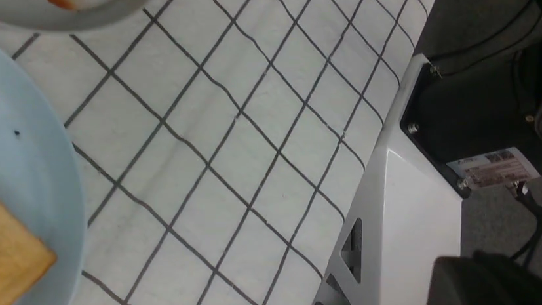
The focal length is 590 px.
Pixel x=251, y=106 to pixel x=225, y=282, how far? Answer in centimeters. 11.8 centimeters
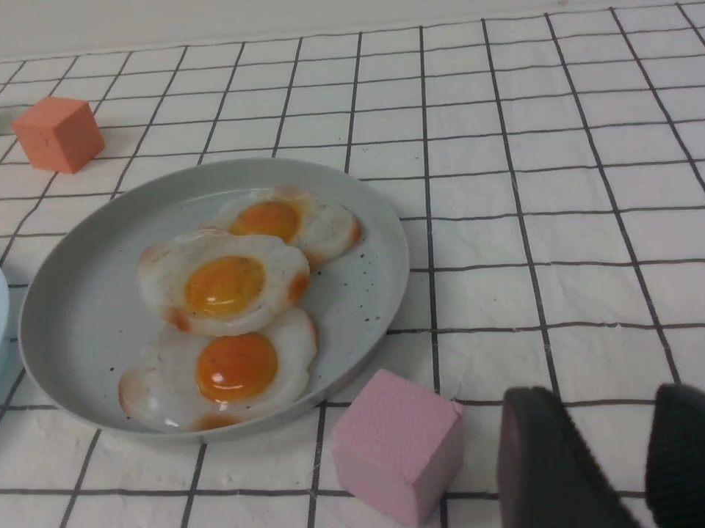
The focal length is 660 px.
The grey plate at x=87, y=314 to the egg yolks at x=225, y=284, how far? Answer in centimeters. 7.7 centimeters
